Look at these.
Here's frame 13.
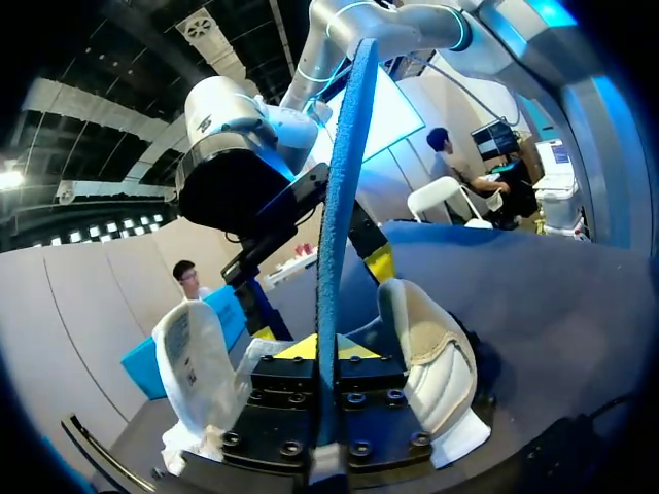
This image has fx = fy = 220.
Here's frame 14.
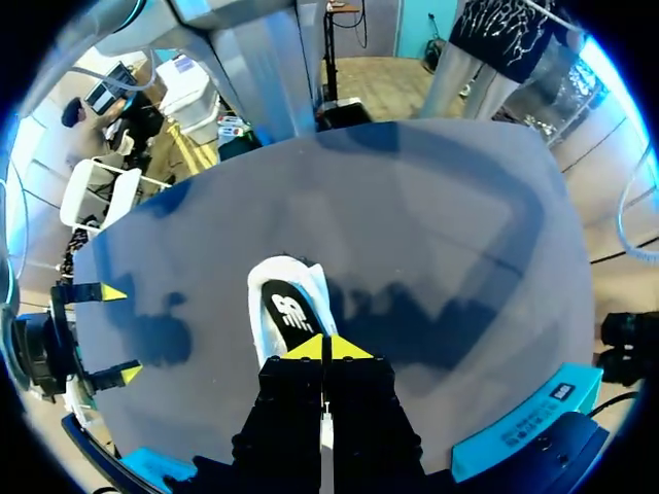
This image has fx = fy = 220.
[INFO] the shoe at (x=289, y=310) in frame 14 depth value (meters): 0.23
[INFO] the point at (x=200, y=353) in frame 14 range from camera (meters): 0.30
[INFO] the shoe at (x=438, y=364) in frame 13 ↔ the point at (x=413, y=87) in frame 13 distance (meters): 2.75
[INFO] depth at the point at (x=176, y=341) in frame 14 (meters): 0.30
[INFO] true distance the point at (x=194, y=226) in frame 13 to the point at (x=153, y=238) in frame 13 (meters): 0.59
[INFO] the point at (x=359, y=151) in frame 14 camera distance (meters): 0.35
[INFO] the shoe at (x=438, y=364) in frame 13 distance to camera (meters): 0.07
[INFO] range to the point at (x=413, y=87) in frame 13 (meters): 1.80
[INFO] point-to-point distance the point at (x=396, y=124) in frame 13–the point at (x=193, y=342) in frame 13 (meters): 1.82
